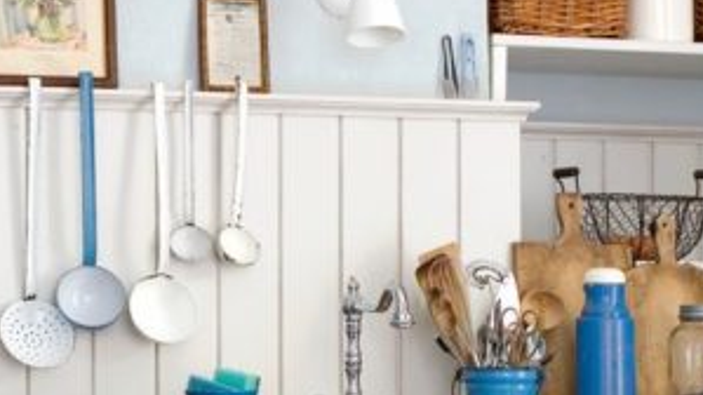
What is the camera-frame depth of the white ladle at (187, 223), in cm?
342.4
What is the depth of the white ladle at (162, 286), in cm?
339.6
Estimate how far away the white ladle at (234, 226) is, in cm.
341.4
